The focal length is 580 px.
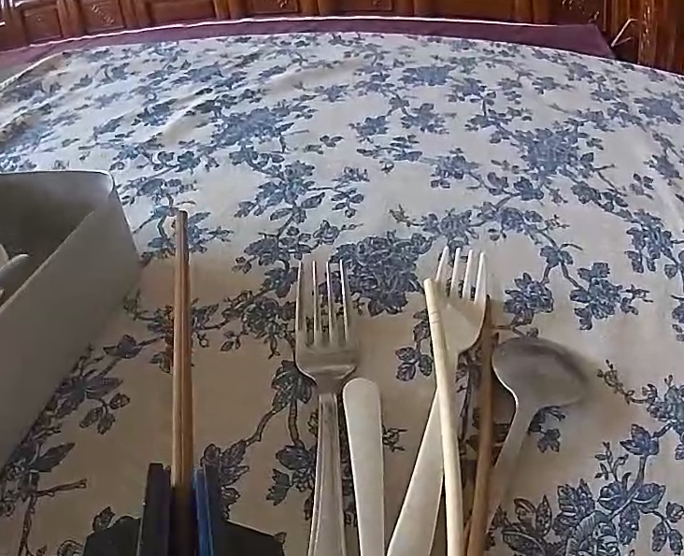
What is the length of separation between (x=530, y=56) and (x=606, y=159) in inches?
9.53

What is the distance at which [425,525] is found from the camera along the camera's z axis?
175 mm

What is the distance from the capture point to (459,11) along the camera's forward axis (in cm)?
117.2

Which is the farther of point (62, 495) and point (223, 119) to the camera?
point (223, 119)

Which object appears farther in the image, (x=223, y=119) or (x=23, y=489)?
(x=223, y=119)

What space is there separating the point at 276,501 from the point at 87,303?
0.428 feet

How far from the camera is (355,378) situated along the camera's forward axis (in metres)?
0.225

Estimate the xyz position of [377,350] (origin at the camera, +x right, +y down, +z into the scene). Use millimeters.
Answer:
(16, 31, 248)

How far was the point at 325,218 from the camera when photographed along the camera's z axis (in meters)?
0.332

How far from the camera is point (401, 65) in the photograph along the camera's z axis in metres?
0.550

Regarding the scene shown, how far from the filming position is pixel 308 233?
32.2cm

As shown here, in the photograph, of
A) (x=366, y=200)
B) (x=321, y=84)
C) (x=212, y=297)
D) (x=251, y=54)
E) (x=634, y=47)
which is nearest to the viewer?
(x=212, y=297)

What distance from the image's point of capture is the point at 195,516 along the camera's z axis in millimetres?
105

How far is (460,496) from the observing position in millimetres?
180

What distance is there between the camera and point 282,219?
0.332 metres

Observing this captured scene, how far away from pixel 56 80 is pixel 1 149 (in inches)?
7.86

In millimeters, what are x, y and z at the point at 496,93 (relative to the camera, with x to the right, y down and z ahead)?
(145, -163, 488)

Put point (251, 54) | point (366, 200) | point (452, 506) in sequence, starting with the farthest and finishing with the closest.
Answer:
point (251, 54) > point (366, 200) > point (452, 506)

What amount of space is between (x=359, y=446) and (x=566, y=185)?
24.2 centimetres

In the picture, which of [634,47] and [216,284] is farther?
[634,47]

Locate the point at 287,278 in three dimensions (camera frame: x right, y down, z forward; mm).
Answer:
(-27, 1, 288)

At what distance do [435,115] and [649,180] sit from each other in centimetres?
17.6

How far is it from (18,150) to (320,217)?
318 mm
